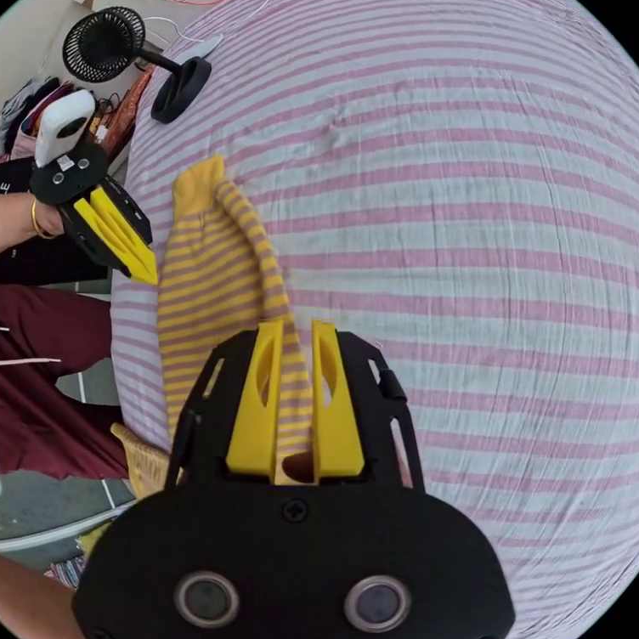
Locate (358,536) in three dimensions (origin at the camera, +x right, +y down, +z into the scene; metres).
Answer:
(0.010, 0.047, 0.039)

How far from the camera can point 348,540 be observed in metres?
0.038

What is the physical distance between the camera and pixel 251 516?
41mm

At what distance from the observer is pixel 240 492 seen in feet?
0.148

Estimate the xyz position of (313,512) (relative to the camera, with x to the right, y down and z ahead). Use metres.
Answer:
(0.000, 0.043, 0.043)

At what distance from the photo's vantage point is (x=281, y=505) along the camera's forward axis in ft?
0.144

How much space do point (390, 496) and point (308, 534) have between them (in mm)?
21

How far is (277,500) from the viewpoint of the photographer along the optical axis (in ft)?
0.146

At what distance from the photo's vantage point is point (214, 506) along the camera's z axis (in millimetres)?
41

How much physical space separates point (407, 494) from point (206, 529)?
48 millimetres

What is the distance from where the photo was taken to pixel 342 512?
0.043m

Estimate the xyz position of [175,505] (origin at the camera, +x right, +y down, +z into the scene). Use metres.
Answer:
(-0.033, 0.044, 0.039)

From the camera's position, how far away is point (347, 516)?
0.141 feet

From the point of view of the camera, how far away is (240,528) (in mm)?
38
